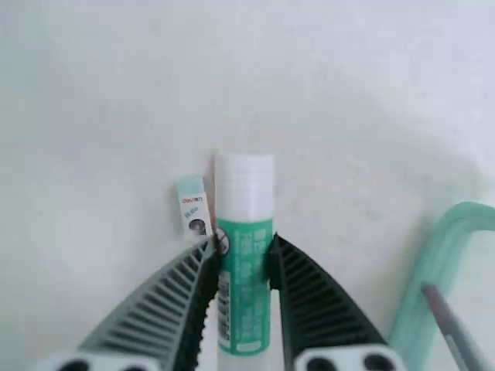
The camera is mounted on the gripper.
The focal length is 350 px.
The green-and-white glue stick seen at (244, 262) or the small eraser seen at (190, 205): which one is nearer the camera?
green-and-white glue stick
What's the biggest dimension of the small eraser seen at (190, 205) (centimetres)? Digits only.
3.7
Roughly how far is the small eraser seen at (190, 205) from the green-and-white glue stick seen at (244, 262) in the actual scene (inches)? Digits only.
3.6
